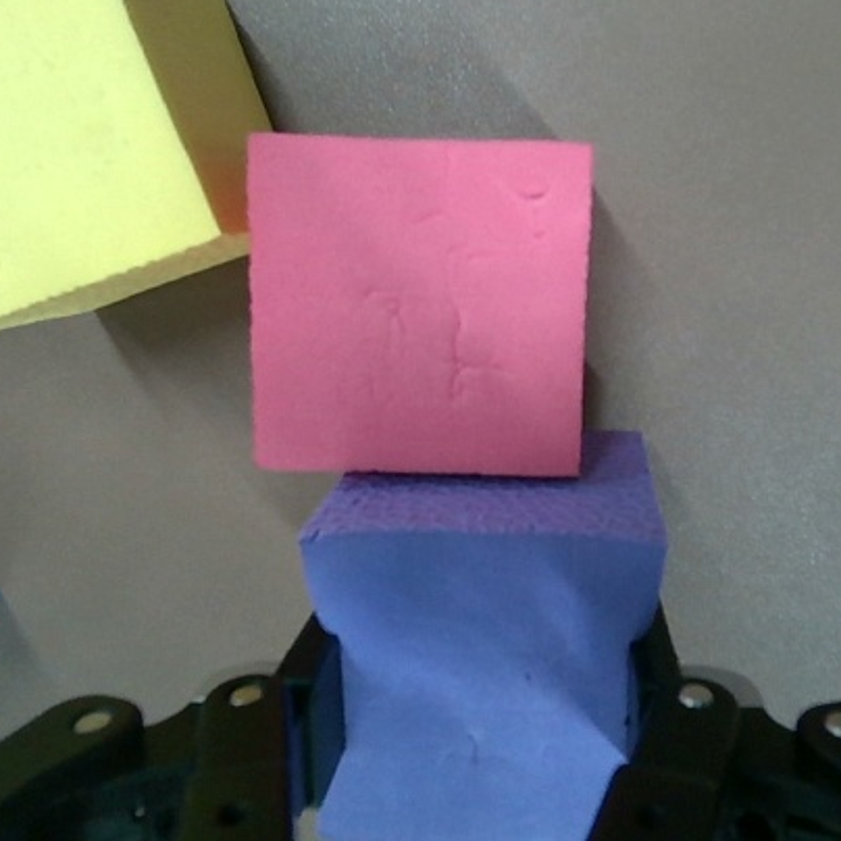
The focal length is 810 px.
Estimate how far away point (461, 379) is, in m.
0.143
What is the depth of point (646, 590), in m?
0.133
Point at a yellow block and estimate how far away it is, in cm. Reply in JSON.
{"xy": [65, 107], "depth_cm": 13.6}
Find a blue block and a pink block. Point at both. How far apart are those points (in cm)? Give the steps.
Blue block: pixel (486, 602), depth ≈ 13.2 cm
Pink block: pixel (417, 273), depth ≈ 14.0 cm
Gap in the image plane ≈ 5.6 cm
Depth gap = 14.0 - 13.2 = 0.8 cm
Straight-line distance = √(gap in the image plane² + depth gap²) = √(5.6² + 0.8²) = 5.7 cm
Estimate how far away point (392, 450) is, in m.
0.145
